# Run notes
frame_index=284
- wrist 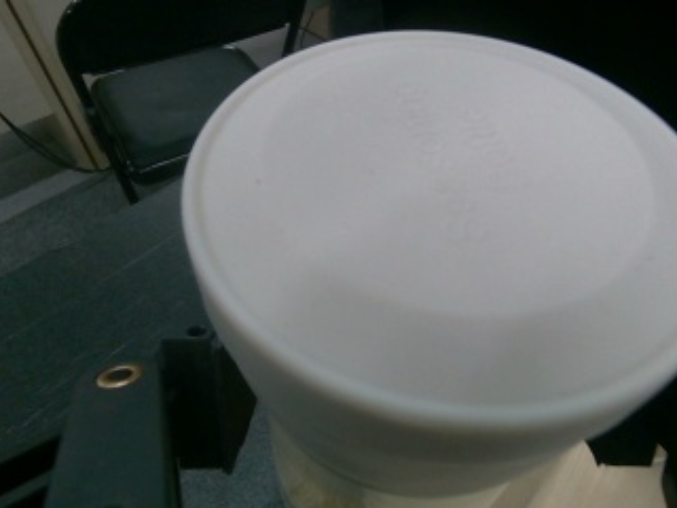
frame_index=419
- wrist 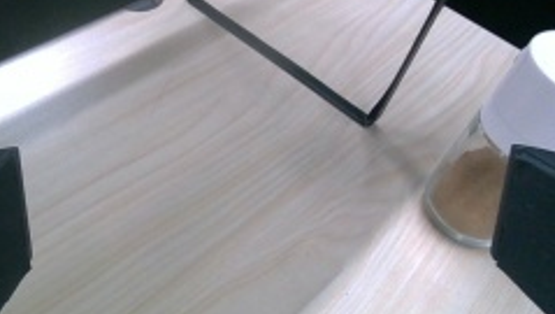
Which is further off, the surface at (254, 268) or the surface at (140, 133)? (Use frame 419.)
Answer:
surface at (140, 133)
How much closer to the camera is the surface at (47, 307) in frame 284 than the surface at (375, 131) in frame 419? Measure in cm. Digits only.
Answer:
14.5
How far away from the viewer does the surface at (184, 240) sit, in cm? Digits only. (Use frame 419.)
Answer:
27.4
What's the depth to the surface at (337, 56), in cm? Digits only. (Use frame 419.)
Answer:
41.3
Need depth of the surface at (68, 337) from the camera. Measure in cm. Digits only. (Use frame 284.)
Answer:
21.0
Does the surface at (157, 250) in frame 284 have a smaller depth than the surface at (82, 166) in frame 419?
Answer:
Yes
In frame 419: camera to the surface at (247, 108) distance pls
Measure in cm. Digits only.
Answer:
35.2
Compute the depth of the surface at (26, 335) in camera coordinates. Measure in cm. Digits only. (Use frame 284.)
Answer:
21.1
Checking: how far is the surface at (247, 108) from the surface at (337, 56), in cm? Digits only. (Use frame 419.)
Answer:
10.3
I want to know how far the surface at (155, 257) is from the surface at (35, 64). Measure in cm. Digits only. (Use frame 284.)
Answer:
127.3
